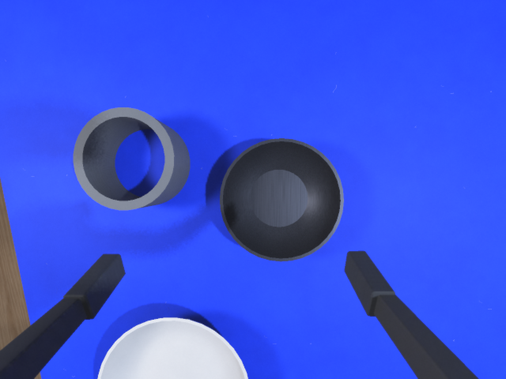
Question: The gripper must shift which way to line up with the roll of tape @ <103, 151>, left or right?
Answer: left

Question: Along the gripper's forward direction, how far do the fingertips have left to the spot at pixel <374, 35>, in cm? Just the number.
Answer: 19.8

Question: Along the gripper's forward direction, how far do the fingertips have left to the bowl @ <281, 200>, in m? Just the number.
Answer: 0.136

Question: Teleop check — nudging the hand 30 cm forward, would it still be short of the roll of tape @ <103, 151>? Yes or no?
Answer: no

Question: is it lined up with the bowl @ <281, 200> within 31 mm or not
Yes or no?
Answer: no

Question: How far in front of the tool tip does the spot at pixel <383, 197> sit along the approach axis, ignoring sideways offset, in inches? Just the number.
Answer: 5.4

